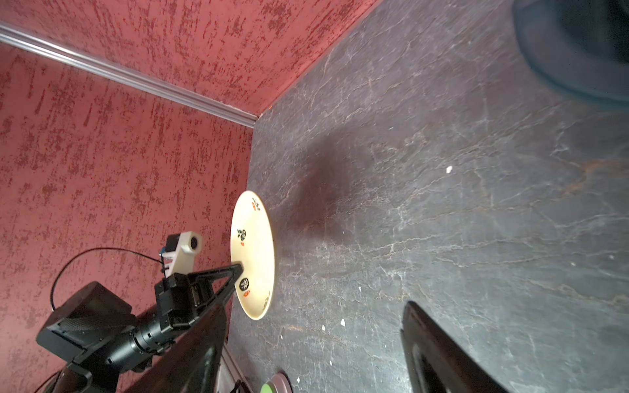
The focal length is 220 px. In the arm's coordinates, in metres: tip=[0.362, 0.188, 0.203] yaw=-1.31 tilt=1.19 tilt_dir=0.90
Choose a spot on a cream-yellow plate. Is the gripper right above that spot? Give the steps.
Cream-yellow plate: pixel (252, 236)
Going straight down, the gripper lands at: (486, 297)
Gap right in the picture ≈ -0.213 m
Gap up in the picture ≈ 0.069 m
Picture right, in the arm's axes = (cos(yaw), sin(yaw)) = (cos(-1.31), sin(-1.31)) = (0.258, -0.966)
Picture up, in the arm's axes = (-sin(yaw), cos(yaw)) = (0.966, 0.258)
Move = gap right × picture right + gap up × picture up = -0.213 × (0.258, -0.966) + 0.069 × (0.966, 0.258) = (0.012, 0.224) m
Target = tip + move = (0.362, 0.188) + (0.012, 0.224) = (0.374, 0.412) m
Distance to move = √(0.012² + 0.224²) = 0.224 m
Lined up (within 0.02 m)? 0.224 ≥ 0.02, so no
